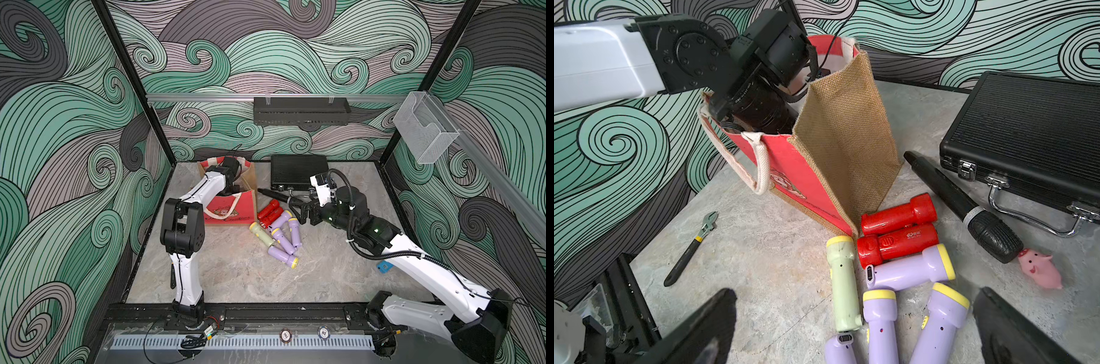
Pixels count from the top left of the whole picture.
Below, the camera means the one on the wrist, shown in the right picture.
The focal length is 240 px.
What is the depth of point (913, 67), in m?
0.621
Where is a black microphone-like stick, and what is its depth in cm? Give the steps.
Pixel: (962, 205)
Edge pixels: (904, 157), (1017, 255)
Size in the image = sqrt((1017 - 904)^2 + (255 - 157)^2) = 150 px
True size: about 22.8 cm
Depth = focal length * true size / size in the image = 240 * 22.8 / 150 = 36.5 cm
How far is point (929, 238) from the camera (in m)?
0.357
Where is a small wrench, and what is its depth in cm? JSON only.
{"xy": [690, 250], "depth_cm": 50.8}
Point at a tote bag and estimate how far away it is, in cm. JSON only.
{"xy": [834, 145], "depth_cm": 35.5}
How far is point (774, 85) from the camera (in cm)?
31.2
